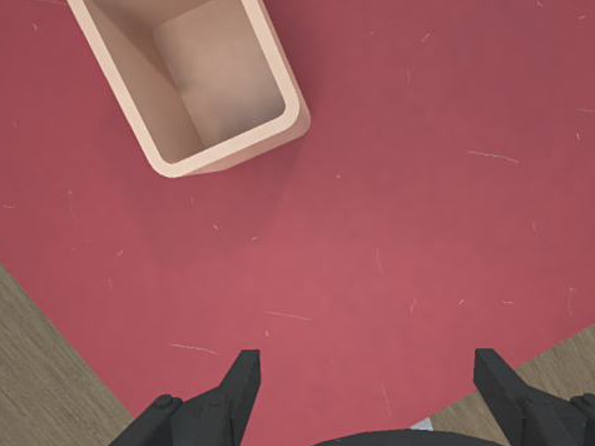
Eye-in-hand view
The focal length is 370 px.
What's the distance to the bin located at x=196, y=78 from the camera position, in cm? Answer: 27.5 cm.
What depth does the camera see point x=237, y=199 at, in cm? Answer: 29.2 cm.
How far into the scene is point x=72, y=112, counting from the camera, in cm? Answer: 29.4 cm.
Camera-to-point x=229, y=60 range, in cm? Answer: 27.0 cm.
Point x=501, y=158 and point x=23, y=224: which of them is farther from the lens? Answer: Point x=23, y=224.
